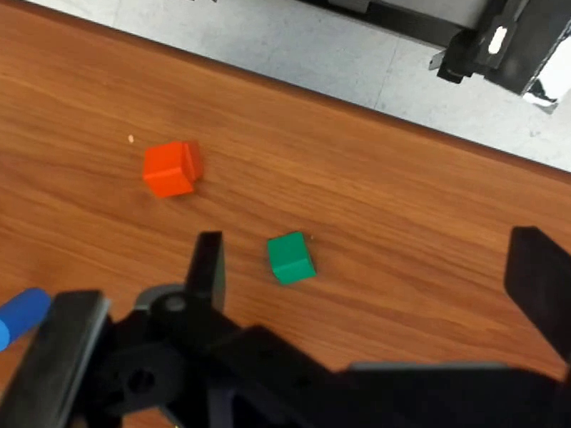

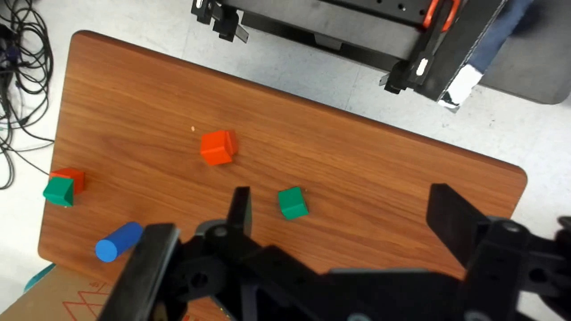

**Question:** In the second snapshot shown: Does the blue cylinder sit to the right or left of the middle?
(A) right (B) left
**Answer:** (B) left

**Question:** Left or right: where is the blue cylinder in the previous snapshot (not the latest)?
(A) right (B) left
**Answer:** (B) left

